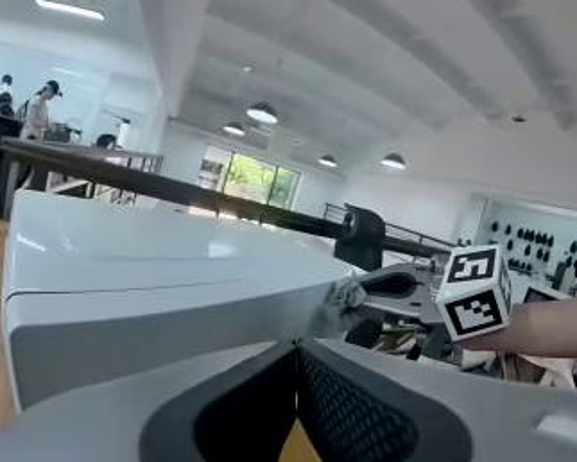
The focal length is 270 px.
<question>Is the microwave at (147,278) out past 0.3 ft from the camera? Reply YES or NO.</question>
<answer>YES</answer>
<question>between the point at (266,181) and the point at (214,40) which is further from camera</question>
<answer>The point at (266,181)</answer>
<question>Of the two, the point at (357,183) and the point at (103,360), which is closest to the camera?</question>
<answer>The point at (103,360)</answer>
